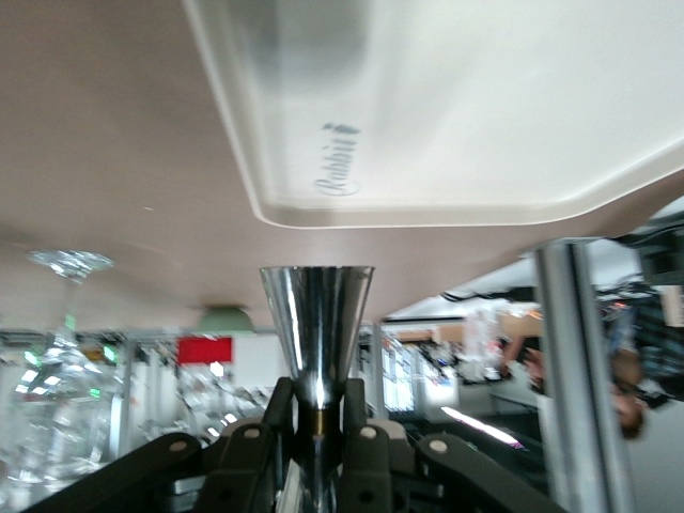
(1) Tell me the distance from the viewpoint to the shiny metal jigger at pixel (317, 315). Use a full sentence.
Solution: Seen from the camera, the shiny metal jigger at pixel (317, 315) lies at a depth of 13.0 centimeters.
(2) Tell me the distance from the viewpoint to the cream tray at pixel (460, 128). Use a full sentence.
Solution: Seen from the camera, the cream tray at pixel (460, 128) lies at a depth of 18.7 centimeters.
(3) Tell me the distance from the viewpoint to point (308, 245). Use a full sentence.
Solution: Seen from the camera, point (308, 245) lies at a depth of 39.5 centimeters.
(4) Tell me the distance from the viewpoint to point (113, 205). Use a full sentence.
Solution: Seen from the camera, point (113, 205) lies at a depth of 26.9 centimeters.
